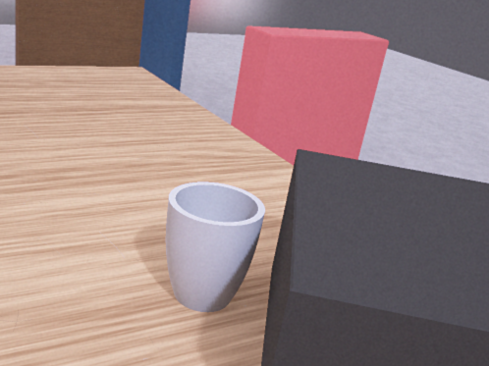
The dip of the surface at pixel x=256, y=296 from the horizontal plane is 0 deg.
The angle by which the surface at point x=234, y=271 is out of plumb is 8 deg.
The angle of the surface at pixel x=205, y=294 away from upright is 15 deg.
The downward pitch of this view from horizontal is 23 deg.
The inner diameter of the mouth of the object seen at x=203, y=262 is 3.9 cm.
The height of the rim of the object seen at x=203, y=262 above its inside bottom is 5.0 cm.
